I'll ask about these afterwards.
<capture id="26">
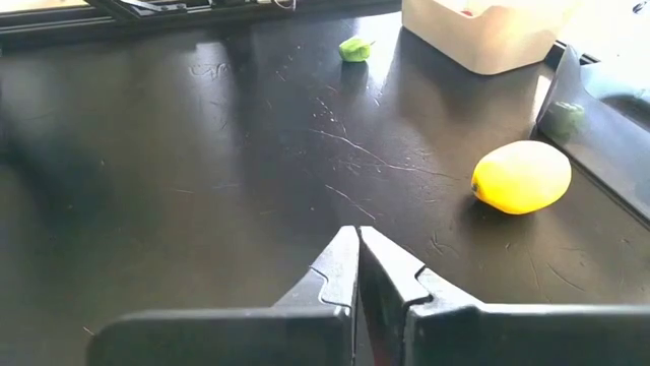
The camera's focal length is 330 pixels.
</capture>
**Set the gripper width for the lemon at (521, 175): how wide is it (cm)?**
Around 7.0 centimetres

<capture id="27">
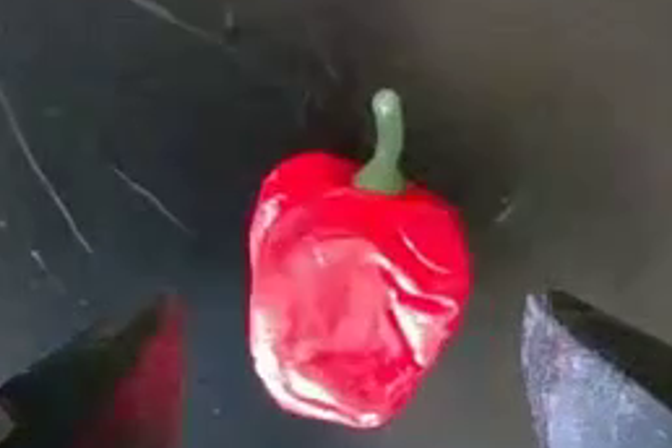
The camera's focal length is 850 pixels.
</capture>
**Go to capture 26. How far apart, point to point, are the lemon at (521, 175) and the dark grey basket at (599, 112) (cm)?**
Around 10.4 centimetres

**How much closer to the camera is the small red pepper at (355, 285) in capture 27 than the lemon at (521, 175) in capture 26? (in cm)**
13.4 centimetres

